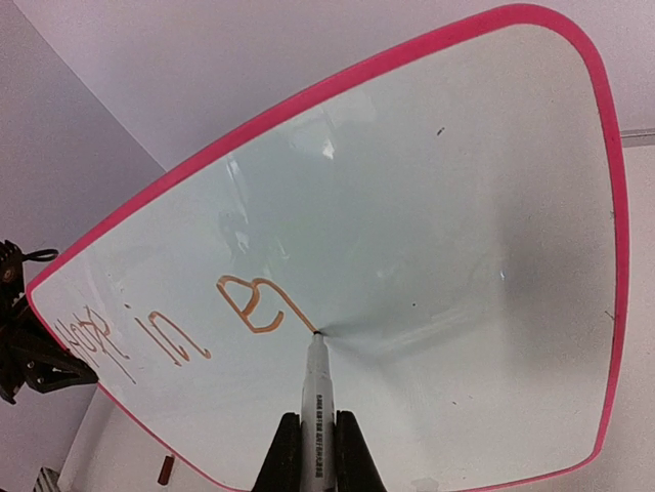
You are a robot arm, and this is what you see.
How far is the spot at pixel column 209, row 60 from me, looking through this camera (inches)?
20.6 inches.
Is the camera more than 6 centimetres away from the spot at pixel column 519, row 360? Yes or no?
Yes.
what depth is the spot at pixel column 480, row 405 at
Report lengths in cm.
15.0 centimetres.
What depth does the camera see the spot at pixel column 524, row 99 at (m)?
0.083 metres.
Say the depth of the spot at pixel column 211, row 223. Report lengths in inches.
5.1 inches.
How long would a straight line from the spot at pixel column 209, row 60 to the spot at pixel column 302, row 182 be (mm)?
538 millimetres.
